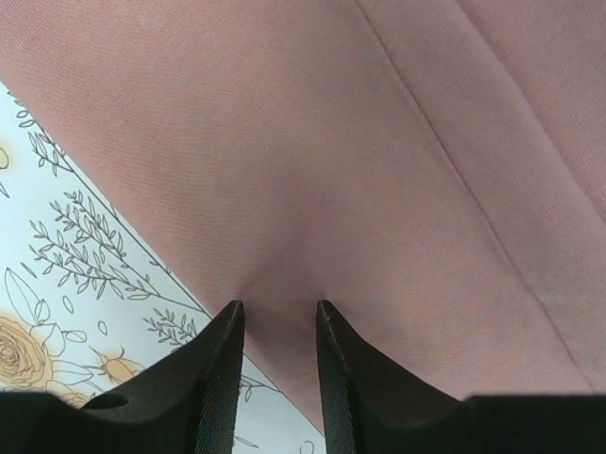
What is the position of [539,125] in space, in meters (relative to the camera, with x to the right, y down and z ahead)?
(0.056, -0.024, 0.117)

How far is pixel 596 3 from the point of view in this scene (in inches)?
4.19

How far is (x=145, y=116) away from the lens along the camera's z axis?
0.135m

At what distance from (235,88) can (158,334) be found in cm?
9.4

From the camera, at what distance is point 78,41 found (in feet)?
0.427

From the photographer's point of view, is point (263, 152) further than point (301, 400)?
No

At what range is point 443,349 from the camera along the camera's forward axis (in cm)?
14.6

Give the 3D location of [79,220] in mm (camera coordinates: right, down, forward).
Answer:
(-75, -2, 159)

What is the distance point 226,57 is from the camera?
125mm

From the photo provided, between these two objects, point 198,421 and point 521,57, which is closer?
point 198,421

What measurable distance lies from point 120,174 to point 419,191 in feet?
0.281

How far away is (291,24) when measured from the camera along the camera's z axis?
0.119 m

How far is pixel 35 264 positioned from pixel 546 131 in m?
0.168

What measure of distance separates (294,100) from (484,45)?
0.152ft

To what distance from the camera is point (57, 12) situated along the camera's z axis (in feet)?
0.422

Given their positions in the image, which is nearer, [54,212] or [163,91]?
[163,91]

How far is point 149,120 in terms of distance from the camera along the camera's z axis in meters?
0.135

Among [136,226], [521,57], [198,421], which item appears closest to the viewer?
[198,421]

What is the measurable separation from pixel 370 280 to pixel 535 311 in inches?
1.80

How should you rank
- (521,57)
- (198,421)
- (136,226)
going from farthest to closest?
(136,226), (521,57), (198,421)

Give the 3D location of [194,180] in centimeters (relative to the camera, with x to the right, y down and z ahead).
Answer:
(-3.1, -1.3, 13.9)

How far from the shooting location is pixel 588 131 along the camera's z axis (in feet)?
0.382

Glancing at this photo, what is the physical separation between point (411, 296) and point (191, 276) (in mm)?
67
